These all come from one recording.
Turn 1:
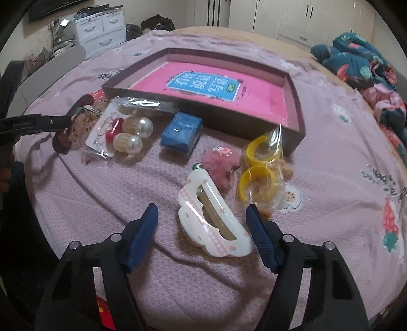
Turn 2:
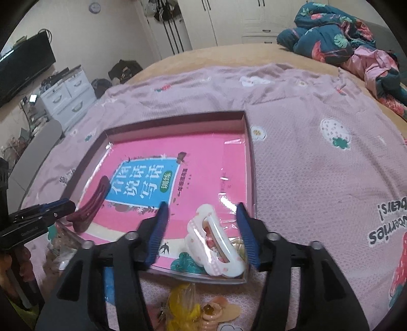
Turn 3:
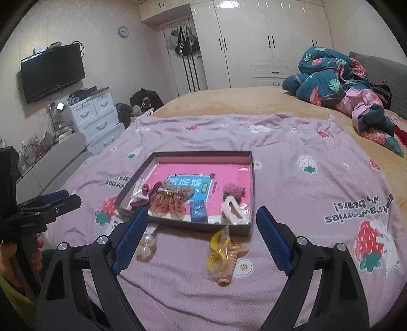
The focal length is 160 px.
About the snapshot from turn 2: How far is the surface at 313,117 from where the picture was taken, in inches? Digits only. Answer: 8.6
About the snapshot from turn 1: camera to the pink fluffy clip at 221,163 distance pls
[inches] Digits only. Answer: 5.0
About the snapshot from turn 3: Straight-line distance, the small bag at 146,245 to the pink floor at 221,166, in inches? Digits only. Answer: 11.2
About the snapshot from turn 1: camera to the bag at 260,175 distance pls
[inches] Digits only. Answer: 5.3
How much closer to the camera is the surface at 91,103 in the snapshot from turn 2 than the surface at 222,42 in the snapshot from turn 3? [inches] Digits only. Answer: 30.7
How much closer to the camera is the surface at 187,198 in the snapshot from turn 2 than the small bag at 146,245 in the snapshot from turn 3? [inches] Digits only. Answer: 1.9
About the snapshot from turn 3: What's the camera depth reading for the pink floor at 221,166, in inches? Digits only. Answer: 17.0
